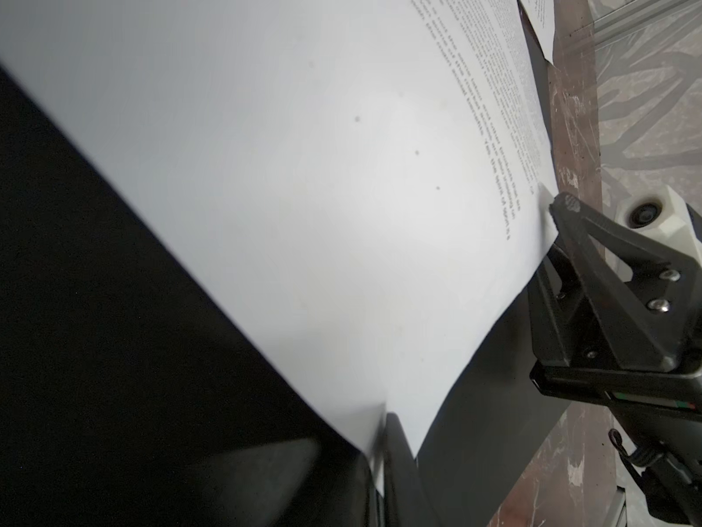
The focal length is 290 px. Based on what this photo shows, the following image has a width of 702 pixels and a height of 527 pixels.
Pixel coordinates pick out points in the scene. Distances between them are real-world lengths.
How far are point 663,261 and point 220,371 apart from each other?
193 millimetres

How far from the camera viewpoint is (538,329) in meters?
0.153

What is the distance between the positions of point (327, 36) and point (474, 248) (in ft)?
0.292

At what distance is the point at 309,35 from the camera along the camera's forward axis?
0.076m

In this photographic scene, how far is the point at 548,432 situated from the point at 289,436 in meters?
0.229

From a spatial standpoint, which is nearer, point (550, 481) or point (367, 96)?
point (367, 96)

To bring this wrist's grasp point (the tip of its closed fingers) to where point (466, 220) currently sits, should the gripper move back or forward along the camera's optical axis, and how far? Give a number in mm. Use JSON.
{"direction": "forward", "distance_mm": 24}

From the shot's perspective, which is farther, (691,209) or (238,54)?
(691,209)

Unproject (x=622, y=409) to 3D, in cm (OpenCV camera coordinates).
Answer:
(13.5, 6.7, 13.4)

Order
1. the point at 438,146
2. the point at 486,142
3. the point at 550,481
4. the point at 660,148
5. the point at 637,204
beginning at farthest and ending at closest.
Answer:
1. the point at 660,148
2. the point at 550,481
3. the point at 637,204
4. the point at 486,142
5. the point at 438,146

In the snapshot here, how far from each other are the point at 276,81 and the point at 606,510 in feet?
1.742

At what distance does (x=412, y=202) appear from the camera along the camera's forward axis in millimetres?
96

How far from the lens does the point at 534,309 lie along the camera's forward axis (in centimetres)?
15.3

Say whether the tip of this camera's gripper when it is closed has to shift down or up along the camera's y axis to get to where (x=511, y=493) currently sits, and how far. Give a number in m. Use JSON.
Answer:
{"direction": "down", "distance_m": 0.082}

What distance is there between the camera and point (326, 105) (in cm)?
7.8

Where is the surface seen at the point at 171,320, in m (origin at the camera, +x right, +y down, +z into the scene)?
(-0.038, 0.011, 0.067)

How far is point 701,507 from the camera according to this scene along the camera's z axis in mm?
137

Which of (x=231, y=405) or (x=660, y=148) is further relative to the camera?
(x=660, y=148)

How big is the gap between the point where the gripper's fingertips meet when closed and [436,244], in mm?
63

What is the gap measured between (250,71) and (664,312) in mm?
175

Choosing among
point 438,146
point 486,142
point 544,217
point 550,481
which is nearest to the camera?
point 438,146

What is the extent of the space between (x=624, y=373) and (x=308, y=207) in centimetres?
15.3

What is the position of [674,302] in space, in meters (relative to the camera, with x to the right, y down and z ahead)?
(0.143, 0.016, 0.118)

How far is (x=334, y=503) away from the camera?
6.1 cm

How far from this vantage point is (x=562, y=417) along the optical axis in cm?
24.6

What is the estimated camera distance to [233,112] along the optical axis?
6.7 centimetres

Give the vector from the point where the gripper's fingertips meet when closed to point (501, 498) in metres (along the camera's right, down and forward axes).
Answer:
(0.078, 0.073, 0.065)
